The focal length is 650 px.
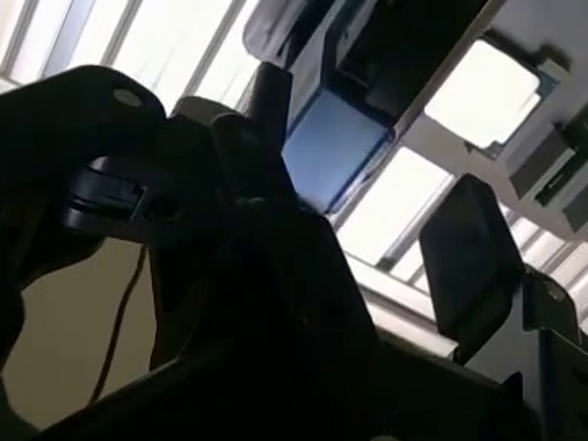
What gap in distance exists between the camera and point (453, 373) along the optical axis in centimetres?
8.6

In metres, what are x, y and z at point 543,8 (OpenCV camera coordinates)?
(0.109, -0.092, 0.268)

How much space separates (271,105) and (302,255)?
5.5 cm

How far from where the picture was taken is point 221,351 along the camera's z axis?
0.079 meters

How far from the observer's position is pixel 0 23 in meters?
0.301

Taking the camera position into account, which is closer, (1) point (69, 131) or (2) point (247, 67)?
(1) point (69, 131)

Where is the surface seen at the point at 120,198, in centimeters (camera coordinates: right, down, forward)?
(-2.6, -0.3, 9.9)

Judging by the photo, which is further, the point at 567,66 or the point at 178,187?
the point at 567,66

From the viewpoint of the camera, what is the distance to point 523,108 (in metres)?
0.281

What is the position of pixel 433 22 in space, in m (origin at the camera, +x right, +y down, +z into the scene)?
(0.030, -0.042, 0.133)

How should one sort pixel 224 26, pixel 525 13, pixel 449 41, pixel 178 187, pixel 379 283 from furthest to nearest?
pixel 379 283
pixel 224 26
pixel 525 13
pixel 449 41
pixel 178 187

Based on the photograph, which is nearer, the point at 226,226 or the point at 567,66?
the point at 226,226

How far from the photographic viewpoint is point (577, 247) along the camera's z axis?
34.8cm

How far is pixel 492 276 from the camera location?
0.397 ft

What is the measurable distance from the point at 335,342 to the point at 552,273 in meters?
0.315

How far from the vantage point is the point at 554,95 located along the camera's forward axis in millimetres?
288

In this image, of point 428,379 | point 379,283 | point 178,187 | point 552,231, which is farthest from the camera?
point 379,283

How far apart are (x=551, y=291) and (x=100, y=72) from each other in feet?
0.288

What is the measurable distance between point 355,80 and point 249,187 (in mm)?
53

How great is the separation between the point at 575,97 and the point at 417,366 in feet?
0.818

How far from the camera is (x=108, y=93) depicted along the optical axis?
103 millimetres

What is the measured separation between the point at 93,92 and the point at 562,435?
0.082 meters

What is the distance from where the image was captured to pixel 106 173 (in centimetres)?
9.6
